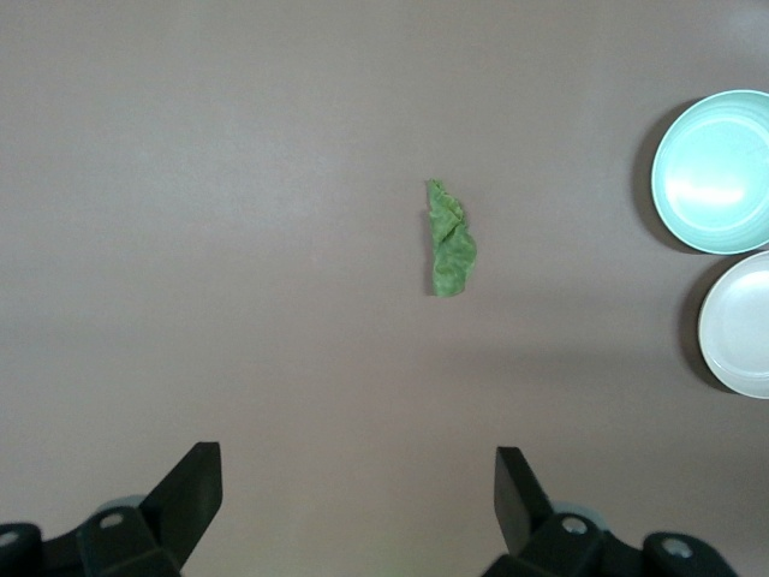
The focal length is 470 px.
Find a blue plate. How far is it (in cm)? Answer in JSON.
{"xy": [711, 161], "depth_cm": 59.1}
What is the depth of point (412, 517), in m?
0.677
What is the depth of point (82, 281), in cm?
63.6
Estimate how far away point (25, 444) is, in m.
0.672
